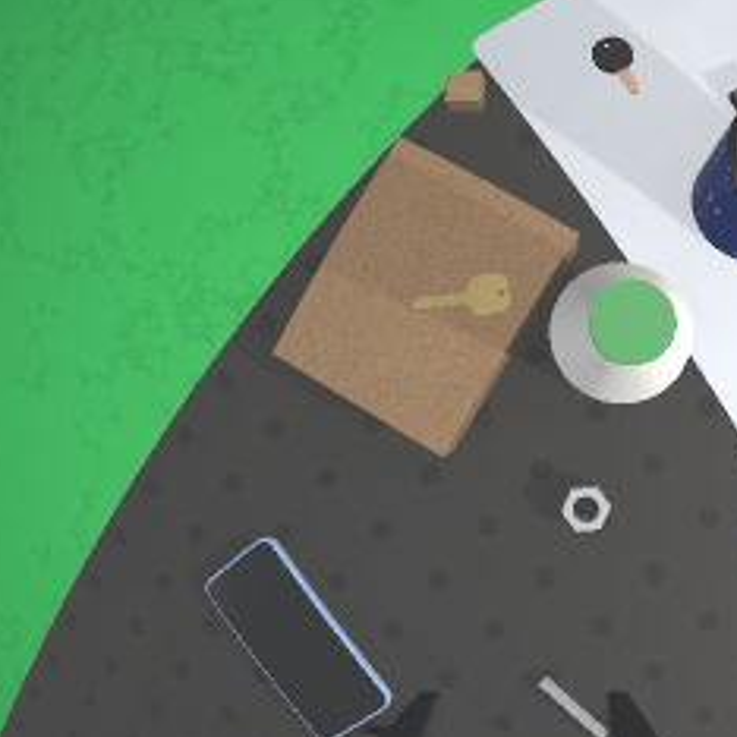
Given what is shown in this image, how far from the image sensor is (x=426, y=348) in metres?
0.389

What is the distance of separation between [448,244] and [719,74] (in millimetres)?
211

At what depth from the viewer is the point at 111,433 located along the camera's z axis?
60.15 inches

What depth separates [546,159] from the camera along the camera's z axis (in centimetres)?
41.4

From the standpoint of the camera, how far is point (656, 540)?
0.390 metres

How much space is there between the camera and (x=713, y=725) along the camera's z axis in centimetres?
37.5

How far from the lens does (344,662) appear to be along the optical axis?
439 mm

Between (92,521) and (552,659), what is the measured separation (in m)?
1.388

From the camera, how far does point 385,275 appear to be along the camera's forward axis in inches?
15.62

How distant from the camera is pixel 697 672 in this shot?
379mm

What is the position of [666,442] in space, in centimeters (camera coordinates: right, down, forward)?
(17.8, 4.2, 39.0)

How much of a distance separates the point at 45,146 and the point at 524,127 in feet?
5.133

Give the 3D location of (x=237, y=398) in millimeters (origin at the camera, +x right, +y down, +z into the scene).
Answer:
(-89, 18, 469)
